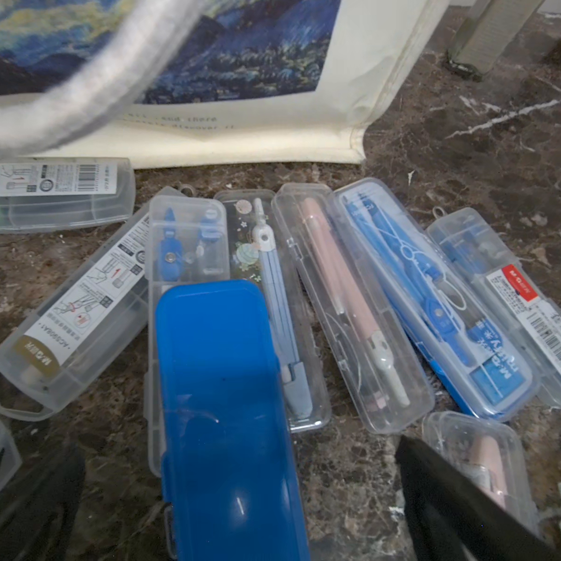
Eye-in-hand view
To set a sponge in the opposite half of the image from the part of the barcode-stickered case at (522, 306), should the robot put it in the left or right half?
left

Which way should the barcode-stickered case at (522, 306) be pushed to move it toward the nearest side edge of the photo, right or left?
right

